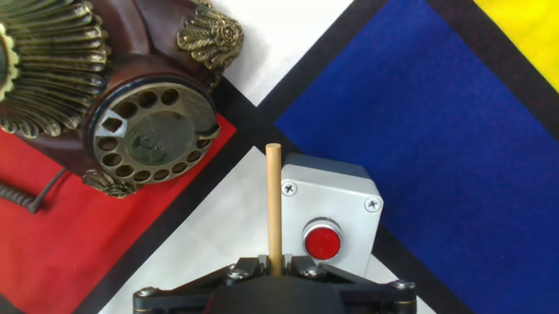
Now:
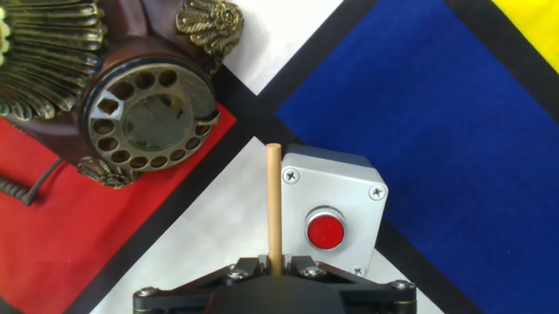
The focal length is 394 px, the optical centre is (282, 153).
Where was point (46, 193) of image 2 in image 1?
[51, 201]
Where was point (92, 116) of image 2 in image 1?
[96, 134]
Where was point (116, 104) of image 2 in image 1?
[120, 122]
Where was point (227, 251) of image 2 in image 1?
[228, 256]
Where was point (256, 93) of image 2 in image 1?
[255, 104]
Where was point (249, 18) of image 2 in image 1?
[248, 32]
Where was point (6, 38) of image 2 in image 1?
[15, 66]
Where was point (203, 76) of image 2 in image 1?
[204, 92]
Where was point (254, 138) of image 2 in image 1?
[254, 147]
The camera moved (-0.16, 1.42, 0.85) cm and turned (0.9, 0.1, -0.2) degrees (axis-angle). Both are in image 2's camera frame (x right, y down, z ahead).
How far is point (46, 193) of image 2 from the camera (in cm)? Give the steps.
Match in image 1: (51, 201)
Lens distortion: small
With the camera's turn undone = (51, 201) rotated by (-0.9, -0.1, 0.2) degrees = (49, 207)
Parallax in y = 207 − 193 = 14 px
Pixels from centre = 207 − 153 = 54 px
Depth = (focal length × move down − pixels from centre × move ahead) ÷ parallax = (394 × 1.42 − 54 × 0.85) ÷ 14 = (559.48 − 45.9) ÷ 14 = 513.58 ÷ 14 = 36.7 cm
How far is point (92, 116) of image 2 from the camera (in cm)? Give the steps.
Match in image 1: (96, 134)
Lens distortion: small
With the camera's turn undone = (96, 134) rotated by (-0.9, -0.1, 0.2) degrees = (95, 140)
Parallax in y = 140 − 116 = 24 px
Pixels from centre = 140 − 153 = -13 px
Depth = (focal length × move down − pixels from centre × move ahead) ÷ parallax = (394 × 1.42 − (-13) × 0.85) ÷ 24 = (559.48 − (-11.05)) ÷ 24 = 570.53 ÷ 24 = 23.8 cm
